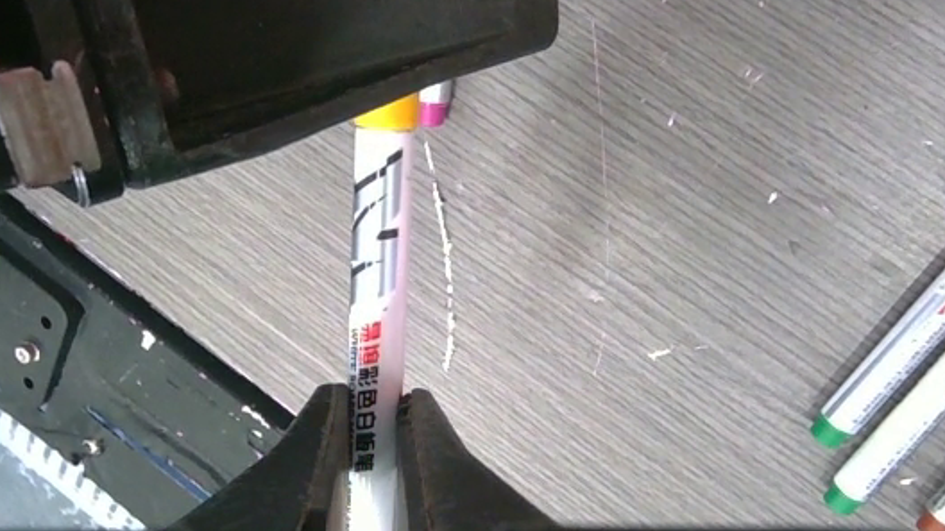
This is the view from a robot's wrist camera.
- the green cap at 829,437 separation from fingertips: 15 centimeters
